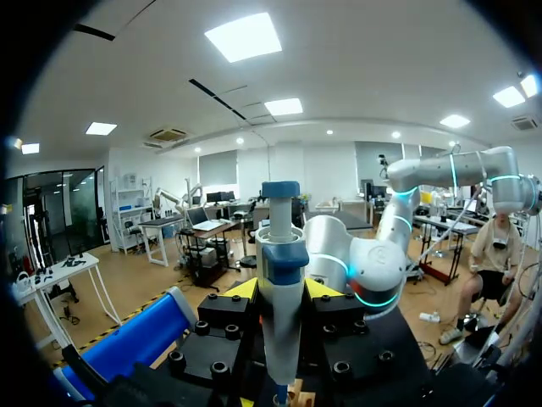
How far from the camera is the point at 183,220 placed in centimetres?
286.8

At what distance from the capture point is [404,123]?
2928mm

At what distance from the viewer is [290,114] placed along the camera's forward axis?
3227 mm

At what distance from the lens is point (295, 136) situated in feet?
14.708

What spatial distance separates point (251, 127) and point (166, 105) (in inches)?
79.97

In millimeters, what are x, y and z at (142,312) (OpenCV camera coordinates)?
(-204, 150, 177)

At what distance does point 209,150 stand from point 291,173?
2.695 metres

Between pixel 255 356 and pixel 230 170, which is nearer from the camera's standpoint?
pixel 255 356

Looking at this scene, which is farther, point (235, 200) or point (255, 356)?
point (235, 200)

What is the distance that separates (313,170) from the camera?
5136mm

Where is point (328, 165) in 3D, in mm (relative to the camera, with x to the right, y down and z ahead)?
(1435, -1365, 5058)

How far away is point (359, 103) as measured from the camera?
8.108ft

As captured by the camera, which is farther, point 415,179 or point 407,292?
point 407,292

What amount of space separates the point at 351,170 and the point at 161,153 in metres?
5.672

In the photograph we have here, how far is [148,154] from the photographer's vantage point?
12.959 ft

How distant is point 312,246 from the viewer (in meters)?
0.311

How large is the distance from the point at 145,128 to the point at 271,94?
8.466ft

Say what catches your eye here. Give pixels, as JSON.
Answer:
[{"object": "pipette", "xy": [280, 246]}]
